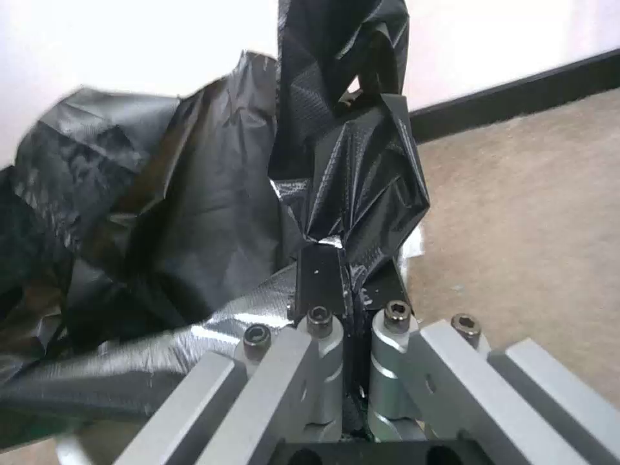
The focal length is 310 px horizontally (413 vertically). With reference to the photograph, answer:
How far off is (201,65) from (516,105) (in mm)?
517

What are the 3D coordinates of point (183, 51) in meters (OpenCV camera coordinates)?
(-0.217, -0.233, 0.530)

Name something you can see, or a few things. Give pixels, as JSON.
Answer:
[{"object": "trash bag", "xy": [194, 213]}]

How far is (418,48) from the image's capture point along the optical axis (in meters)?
0.45

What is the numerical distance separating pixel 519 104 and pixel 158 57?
59.2cm

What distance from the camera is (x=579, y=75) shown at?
439mm

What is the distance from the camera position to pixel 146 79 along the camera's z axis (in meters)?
0.56

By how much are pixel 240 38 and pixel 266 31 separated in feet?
0.15

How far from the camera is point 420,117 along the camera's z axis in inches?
19.94

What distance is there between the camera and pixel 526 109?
47.7 cm

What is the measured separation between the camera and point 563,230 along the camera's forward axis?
1.159 feet

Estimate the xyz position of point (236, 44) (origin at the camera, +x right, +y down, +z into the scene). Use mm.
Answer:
(-125, -238, 522)

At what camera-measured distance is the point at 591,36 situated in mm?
422

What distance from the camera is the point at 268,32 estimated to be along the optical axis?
0.51 meters
